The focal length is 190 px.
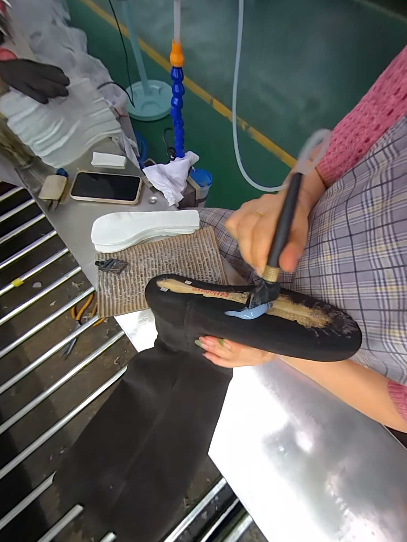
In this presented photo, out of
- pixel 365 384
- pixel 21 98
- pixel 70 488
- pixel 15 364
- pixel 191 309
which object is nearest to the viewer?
pixel 191 309

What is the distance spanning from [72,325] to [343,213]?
73.1cm

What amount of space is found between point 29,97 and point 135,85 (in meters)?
1.55

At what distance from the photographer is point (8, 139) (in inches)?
16.69

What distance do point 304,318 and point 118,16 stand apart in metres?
2.30

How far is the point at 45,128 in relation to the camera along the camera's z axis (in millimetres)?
404

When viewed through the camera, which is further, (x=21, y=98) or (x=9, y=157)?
(x=9, y=157)

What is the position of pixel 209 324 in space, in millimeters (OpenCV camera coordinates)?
(7, 63, 218)

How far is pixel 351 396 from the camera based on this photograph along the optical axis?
28.6cm

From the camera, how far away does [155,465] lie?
0.31 m

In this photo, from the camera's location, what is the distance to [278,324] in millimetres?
197

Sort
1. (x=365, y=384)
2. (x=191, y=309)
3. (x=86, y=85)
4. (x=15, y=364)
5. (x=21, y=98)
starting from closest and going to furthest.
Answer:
1. (x=191, y=309)
2. (x=365, y=384)
3. (x=21, y=98)
4. (x=86, y=85)
5. (x=15, y=364)

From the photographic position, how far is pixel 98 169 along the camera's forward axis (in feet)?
1.50

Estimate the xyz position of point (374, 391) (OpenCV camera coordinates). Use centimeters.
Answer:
(24.9, 17.6, 27.0)

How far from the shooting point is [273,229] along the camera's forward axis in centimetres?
17.6

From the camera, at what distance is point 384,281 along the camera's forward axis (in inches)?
7.74

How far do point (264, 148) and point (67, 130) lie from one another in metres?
1.55

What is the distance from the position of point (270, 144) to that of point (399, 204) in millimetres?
1714

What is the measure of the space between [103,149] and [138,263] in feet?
1.19

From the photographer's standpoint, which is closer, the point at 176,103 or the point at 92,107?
the point at 176,103

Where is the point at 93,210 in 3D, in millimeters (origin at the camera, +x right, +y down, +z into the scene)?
(-268, -148, 452)

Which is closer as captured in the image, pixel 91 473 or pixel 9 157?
pixel 91 473

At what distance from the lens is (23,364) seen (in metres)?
0.55
